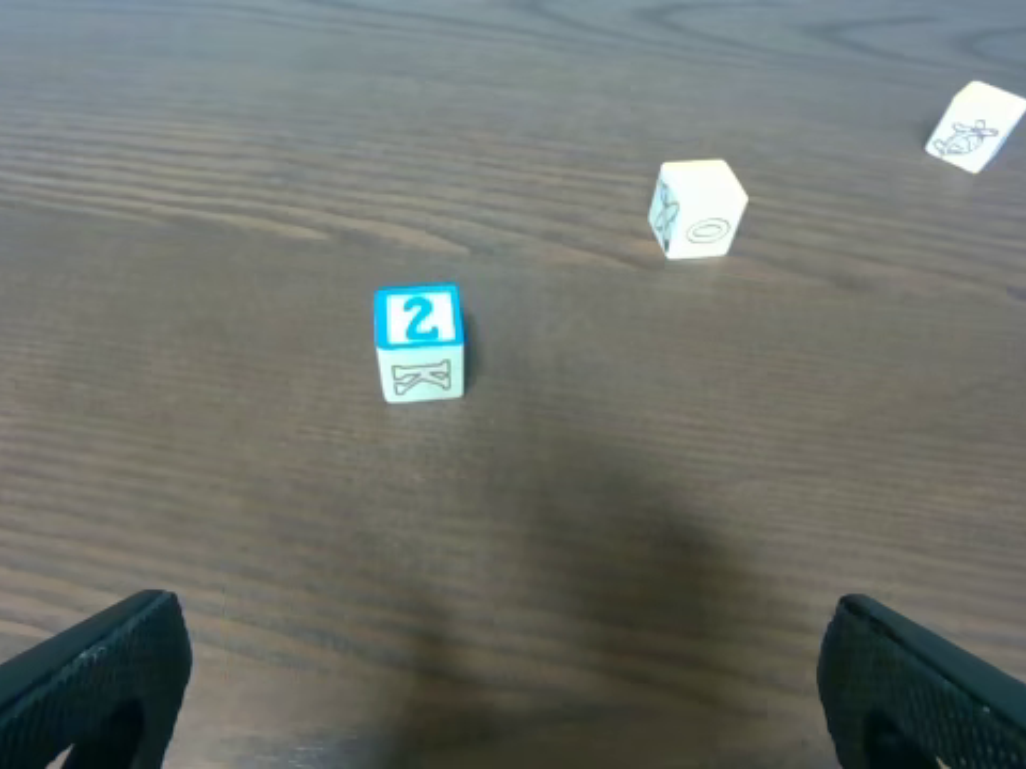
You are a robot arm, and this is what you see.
- Do you know how wide the block at pixel 700,201 is? Roughly is fine.
- 40 mm.
